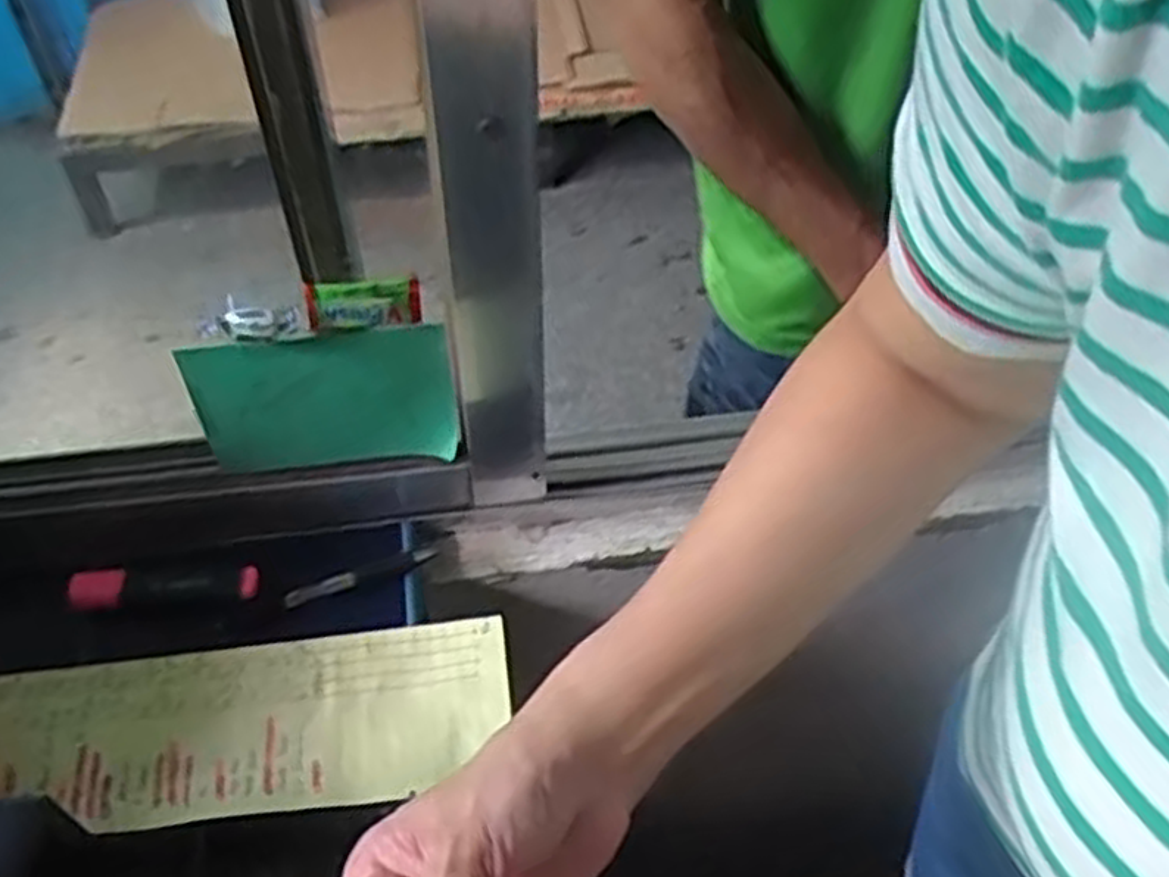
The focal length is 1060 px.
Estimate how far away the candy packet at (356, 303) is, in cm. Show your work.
Opposite edges: (305, 307), (421, 299)
Physical span: about 6.1 cm
Apparent span = sqrt((421 - 305)^2 + (307 - 299)^2) = 116 px
Distance = focal length * physical span / apparent span = 1060 * 6.1 / 116 = 55.7 cm
